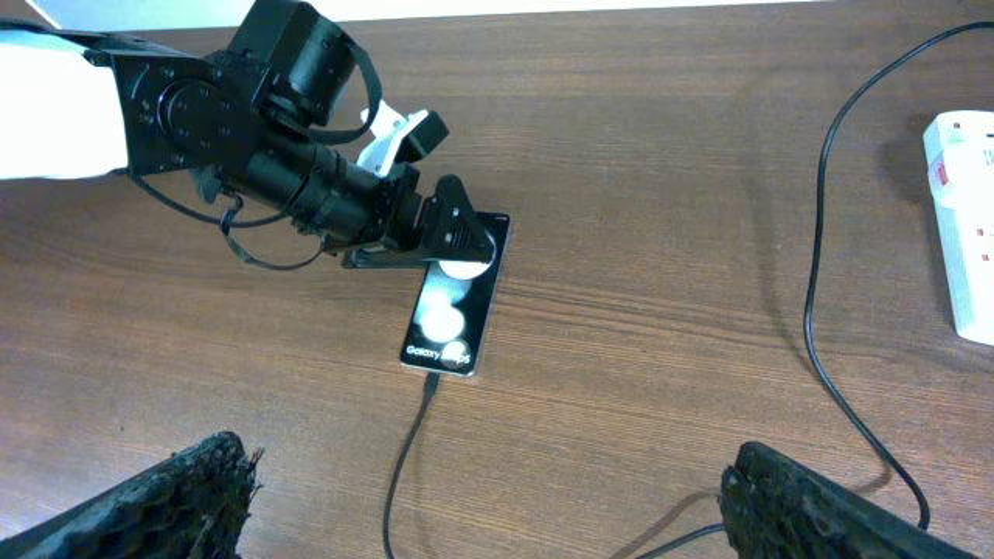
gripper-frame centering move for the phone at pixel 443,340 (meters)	0.05 left, then 0.17 down
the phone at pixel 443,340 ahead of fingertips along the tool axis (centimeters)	32
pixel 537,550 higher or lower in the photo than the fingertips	lower
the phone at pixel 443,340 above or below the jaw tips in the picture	above
